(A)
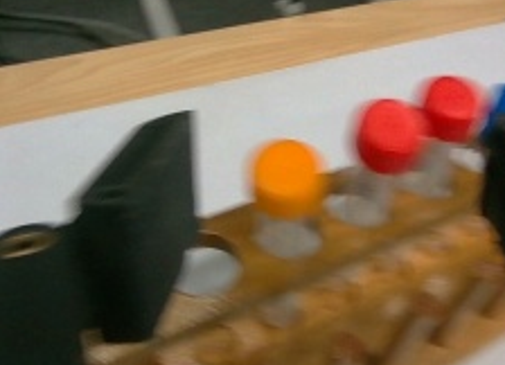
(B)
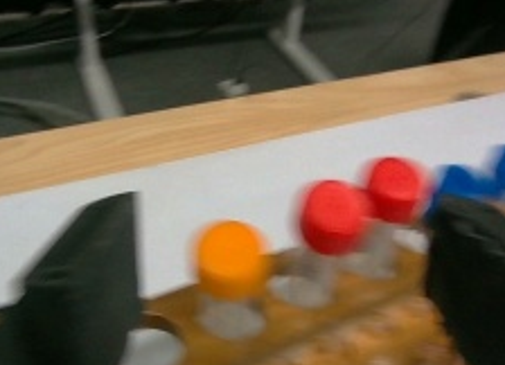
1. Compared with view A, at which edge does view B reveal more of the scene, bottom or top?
Top.
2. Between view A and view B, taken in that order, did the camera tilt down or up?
Up.
